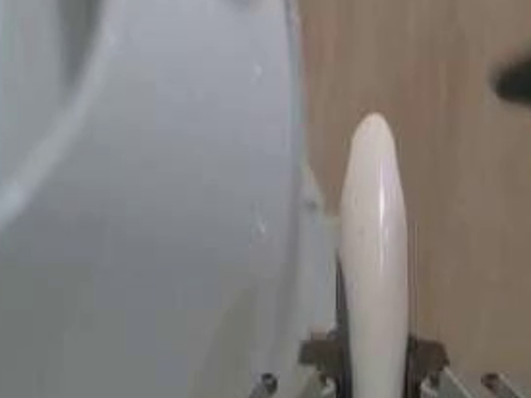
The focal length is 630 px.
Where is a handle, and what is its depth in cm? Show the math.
Location: (375, 252)
Opposite edges: (340, 272), (408, 272)
Span in the image = 408 - 340 = 68 px
Actual span ~ 1.8 cm
Depth = focal length * actual span / span in the image = 630 * 1.8 / 68 = 16.7 cm
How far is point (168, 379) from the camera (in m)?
0.210
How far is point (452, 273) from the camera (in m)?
0.524
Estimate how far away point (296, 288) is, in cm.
24.5
